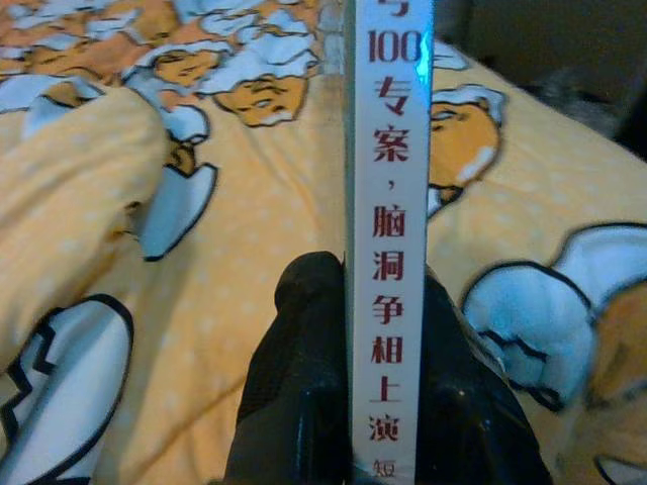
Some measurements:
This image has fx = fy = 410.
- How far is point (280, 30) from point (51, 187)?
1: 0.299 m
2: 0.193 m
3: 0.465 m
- 3
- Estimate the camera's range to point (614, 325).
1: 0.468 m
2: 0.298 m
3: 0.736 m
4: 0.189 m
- 2
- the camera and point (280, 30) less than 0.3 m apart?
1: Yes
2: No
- 2
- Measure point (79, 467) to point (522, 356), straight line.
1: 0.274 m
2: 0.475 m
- 1
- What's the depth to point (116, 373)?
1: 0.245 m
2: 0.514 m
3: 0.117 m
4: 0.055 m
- 1
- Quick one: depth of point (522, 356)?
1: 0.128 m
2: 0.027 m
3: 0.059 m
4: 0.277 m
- 4
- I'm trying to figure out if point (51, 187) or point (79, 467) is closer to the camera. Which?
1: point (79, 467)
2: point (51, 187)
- 1
